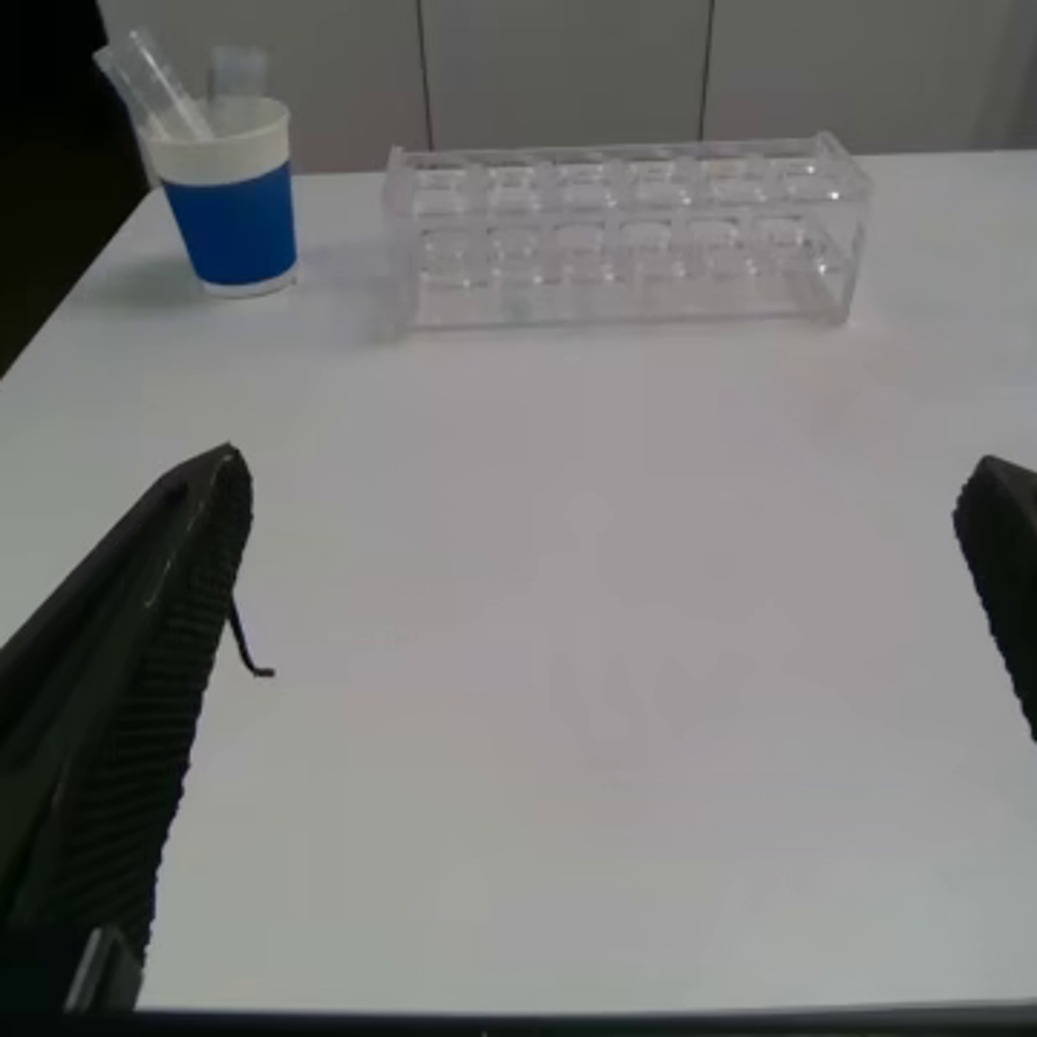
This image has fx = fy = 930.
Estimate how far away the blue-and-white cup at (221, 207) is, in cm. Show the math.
Physical size ≈ 10.4 cm
Endpoints: (214, 104), (227, 294)
Size in pixels = √((227 - 214)² + (294 - 104)²) = 190 px
Depth = focal length × physical size / size in pixels = 930 × 10.4 / 190 = 50.9 cm
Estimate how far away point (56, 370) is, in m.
0.476
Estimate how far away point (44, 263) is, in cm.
237.6
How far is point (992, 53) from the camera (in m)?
1.054
